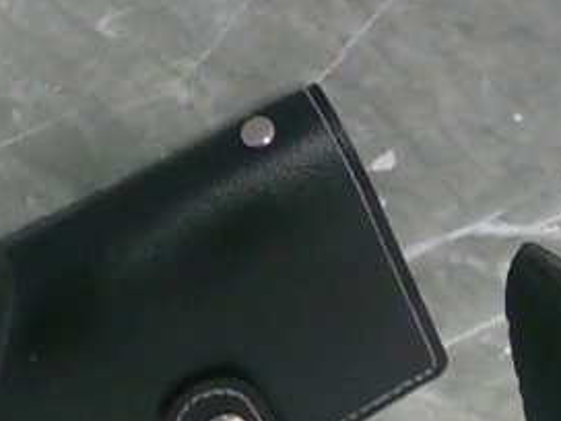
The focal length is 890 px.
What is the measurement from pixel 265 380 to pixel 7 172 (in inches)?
2.78

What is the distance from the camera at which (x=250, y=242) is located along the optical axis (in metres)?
0.18

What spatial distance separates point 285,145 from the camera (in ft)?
0.59

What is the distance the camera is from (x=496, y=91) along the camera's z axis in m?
0.20

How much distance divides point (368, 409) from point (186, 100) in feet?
0.27

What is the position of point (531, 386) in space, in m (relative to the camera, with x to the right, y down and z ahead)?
(0.038, 0.027, 0.137)

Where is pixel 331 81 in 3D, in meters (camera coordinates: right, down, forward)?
(0.011, -0.028, 0.190)

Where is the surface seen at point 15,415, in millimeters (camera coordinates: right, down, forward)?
(-55, 42, 187)

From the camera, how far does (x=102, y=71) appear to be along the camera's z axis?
178 millimetres

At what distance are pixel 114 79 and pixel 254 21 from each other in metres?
0.03

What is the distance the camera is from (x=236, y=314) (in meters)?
0.19

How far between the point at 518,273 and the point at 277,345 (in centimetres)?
6.7

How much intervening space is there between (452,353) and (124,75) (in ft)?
0.36

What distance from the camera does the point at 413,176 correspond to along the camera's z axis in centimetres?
20.5

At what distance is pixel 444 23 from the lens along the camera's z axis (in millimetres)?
191

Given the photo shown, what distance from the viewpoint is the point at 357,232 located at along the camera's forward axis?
188 mm

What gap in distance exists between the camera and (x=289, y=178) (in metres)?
0.18
